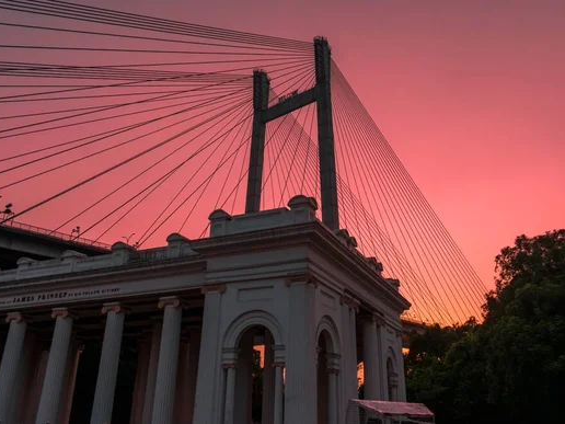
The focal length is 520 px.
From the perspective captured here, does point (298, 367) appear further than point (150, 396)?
No

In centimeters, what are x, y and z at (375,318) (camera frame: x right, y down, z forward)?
(598, 687, 3341)

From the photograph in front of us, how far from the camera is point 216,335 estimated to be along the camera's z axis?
25.3 m

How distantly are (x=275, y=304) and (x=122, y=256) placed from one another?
12321mm

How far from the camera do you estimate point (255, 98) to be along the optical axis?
1503 inches

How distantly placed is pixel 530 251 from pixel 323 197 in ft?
77.9

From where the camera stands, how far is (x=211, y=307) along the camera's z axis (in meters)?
25.9

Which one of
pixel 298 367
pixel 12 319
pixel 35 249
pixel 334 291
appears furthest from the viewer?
pixel 35 249

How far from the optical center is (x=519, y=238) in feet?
150

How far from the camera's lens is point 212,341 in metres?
25.3

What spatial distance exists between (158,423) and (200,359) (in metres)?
4.80

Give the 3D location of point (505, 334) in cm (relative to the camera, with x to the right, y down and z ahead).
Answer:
(1643, 904, 3809)

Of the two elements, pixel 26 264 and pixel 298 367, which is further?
pixel 26 264

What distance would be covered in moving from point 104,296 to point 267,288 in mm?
12372

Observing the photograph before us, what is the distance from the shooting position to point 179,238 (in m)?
31.0

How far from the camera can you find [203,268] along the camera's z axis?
93.9ft

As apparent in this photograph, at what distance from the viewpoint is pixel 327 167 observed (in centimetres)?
3156

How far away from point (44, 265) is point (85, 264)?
12.4 ft

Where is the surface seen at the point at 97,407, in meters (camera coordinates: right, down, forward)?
(-10.47, 11.06, 29.33)

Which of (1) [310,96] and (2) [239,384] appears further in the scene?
(1) [310,96]

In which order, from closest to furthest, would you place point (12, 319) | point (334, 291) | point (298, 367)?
point (298, 367) → point (334, 291) → point (12, 319)

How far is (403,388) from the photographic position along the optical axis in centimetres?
3766

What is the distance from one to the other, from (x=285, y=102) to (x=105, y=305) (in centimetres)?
1823
